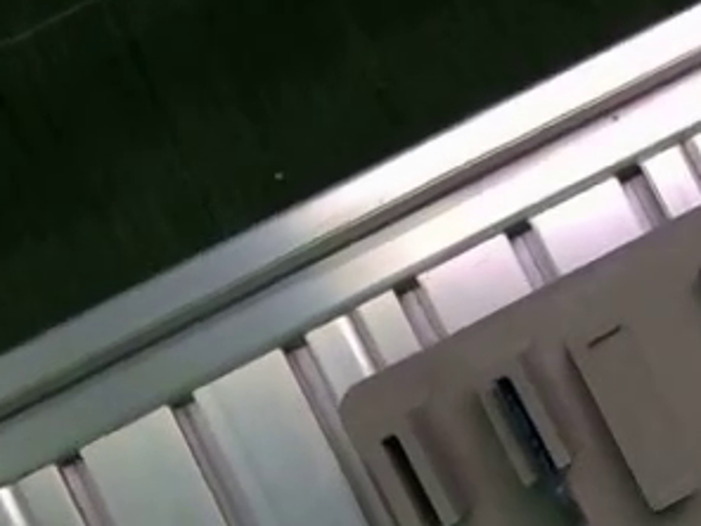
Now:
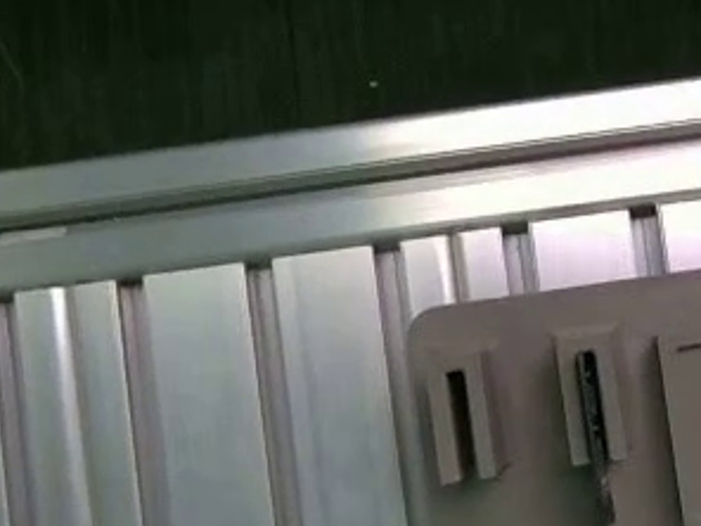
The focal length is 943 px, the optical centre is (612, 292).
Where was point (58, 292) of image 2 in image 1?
[5, 492]
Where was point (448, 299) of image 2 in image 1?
[367, 372]
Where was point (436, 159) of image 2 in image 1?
[318, 244]
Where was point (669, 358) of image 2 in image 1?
[583, 357]
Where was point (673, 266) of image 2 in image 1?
[562, 269]
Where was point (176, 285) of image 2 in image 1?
[112, 447]
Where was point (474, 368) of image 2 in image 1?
[406, 428]
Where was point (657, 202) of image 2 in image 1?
[528, 216]
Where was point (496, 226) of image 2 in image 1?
[388, 289]
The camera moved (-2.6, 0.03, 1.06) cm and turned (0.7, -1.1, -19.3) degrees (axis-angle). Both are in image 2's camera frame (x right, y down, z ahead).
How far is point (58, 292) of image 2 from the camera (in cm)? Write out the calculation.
In image 1: (5, 492)
Lens distortion: too large to triangulate
Depth ~ 28.3 cm
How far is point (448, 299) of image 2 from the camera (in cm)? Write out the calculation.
In image 1: (367, 372)
Lens distortion: small
Corrected for the turn = (367, 372) rotated by (-0.7, 1.1, 19.3) degrees = (371, 301)
Disparity in x = 371 - 448 = -77 px
Pixels from centre = 371 - 612 = -241 px
Depth = (focal length * move right - pixels from centre * move ahead) / disparity = (943 * (-2.6) - (-241) * 1.06) / (-77) = (-2451.8 - (-255.46)) / (-77) = -2196.34 / (-77) = 28.5 cm
